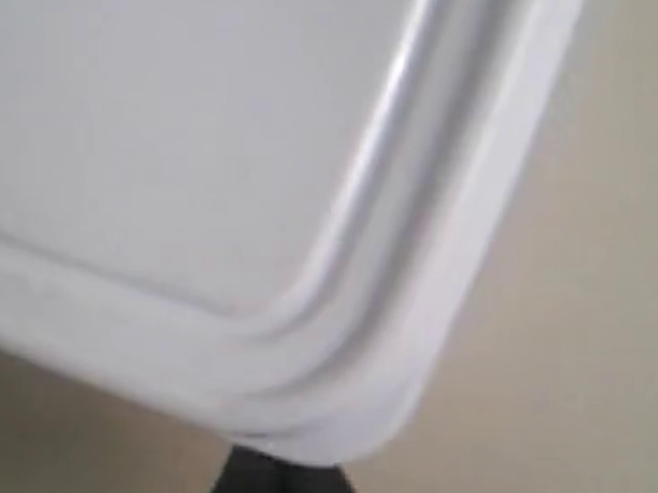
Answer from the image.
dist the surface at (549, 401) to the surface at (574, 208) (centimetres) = 3
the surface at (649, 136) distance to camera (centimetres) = 16
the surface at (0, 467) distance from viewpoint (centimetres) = 21
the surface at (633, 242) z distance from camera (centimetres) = 16
